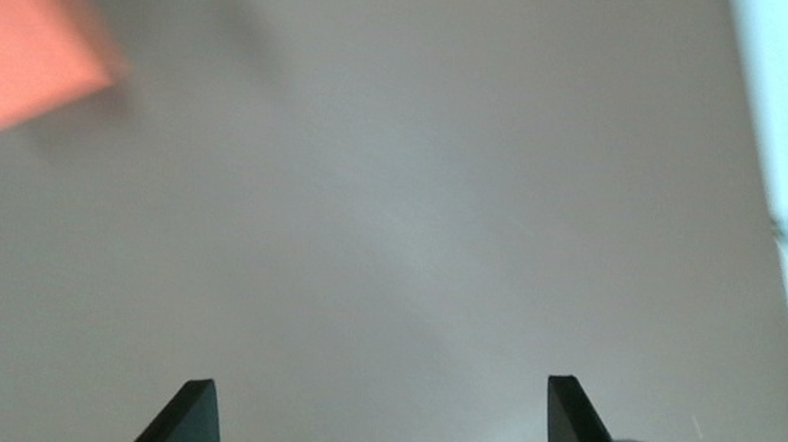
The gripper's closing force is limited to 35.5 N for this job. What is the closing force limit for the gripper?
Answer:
The closing force limit is 35.5 N.
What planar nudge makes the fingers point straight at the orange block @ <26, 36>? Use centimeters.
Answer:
The offset is 17.6 centimeters left and 11.7 centimeters up.
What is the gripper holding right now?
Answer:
Nothing, it's empty.
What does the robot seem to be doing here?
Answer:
The task isn't clear, but the open gripper seems to be moving over a mostly bare grey surface.
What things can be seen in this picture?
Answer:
Two dark gripper fingertips, a grey surface, part of an orange block-like object, and a pale blue strip.
